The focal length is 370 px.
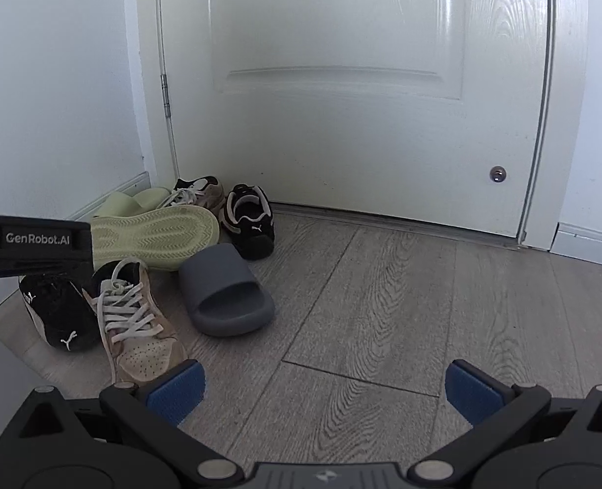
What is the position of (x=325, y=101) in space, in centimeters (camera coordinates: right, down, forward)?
(4.5, -27.8, 67.5)

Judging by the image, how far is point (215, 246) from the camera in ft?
1.770

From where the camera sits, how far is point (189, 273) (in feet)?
1.712

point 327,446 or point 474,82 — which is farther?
point 474,82

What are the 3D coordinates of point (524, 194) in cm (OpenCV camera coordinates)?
(41.5, -10.3, 59.9)

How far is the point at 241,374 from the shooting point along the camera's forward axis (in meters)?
0.427

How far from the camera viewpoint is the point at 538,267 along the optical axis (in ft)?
1.892

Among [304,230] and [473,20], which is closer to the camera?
[473,20]

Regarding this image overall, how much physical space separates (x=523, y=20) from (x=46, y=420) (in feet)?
2.362

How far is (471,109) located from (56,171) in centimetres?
84.9

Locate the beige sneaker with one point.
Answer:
(135,327)

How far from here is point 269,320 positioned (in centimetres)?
49.0

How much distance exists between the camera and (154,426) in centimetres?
6.9

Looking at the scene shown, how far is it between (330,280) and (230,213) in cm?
21.9

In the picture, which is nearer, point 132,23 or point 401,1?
point 401,1

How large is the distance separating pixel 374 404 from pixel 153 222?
17.10 inches

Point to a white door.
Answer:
(351, 66)

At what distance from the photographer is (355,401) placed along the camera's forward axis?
384 millimetres

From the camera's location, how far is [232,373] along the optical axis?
43.0cm
